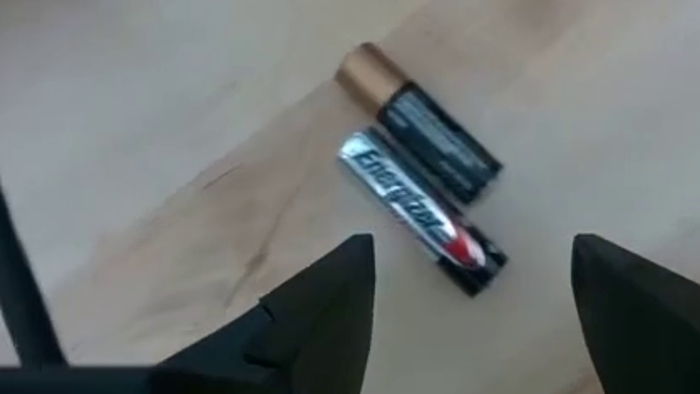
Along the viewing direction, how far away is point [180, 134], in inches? about 6.1 in
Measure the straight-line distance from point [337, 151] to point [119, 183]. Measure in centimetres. about 6.0 cm
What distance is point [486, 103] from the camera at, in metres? about 0.142 m
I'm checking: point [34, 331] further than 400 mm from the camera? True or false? false
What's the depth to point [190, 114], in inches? about 6.1 in
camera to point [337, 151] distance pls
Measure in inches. about 5.8 in
